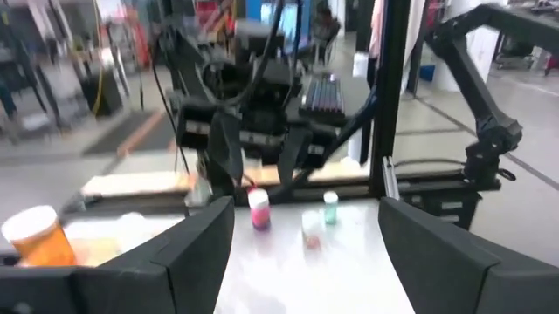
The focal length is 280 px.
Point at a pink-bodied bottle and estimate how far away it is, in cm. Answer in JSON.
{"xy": [258, 201], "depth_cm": 54.5}
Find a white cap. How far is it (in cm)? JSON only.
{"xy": [33, 221], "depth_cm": 30.1}
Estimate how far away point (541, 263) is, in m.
0.060
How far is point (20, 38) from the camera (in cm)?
307.1
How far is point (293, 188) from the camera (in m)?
0.629
